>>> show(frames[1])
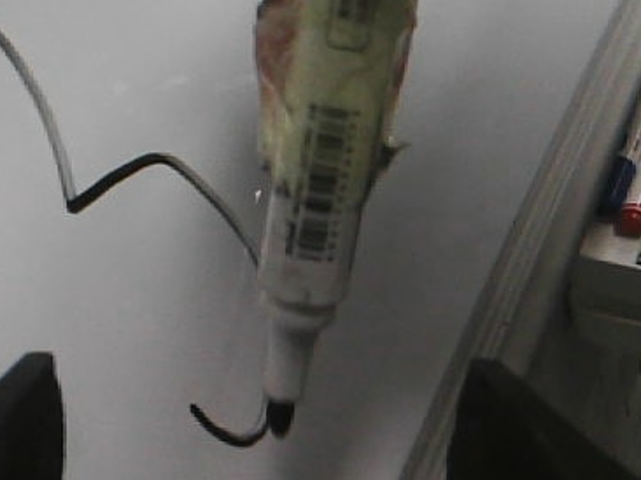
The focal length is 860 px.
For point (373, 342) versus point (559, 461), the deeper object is point (373, 342).
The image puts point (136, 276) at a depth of 7 inches.
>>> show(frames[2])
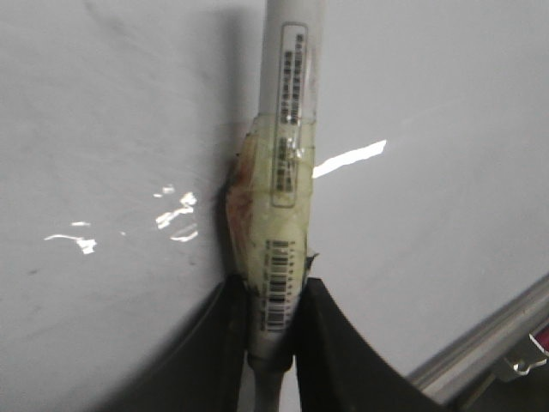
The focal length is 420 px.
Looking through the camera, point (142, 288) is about 4 inches away.
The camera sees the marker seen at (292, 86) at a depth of 4 inches.
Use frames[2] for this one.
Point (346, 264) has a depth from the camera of 6 inches.
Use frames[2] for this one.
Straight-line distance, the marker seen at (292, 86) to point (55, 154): 2 inches.
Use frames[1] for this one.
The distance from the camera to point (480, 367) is 4 inches.
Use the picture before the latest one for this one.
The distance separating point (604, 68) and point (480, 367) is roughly 9 inches.
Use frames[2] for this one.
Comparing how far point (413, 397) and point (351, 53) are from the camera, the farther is point (351, 53).
